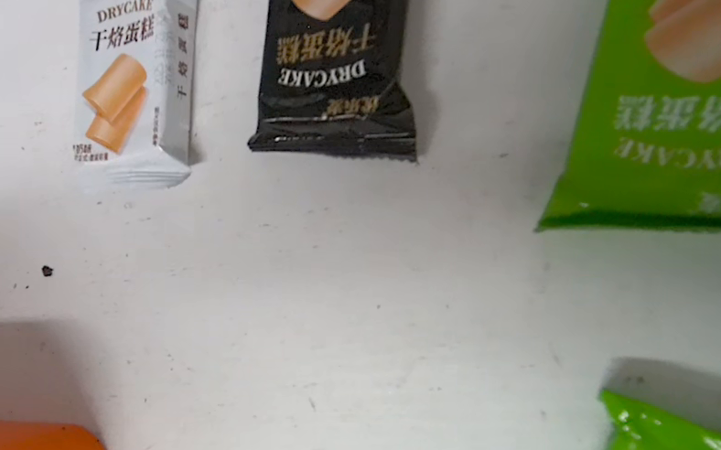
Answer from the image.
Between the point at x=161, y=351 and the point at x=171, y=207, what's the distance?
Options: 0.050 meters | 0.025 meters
0.050 meters
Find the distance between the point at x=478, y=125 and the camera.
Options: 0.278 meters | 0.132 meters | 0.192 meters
0.192 meters
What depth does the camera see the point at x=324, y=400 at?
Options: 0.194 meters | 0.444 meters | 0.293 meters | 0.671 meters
0.194 meters
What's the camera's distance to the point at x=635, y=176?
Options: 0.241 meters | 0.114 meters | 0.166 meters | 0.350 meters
0.166 meters
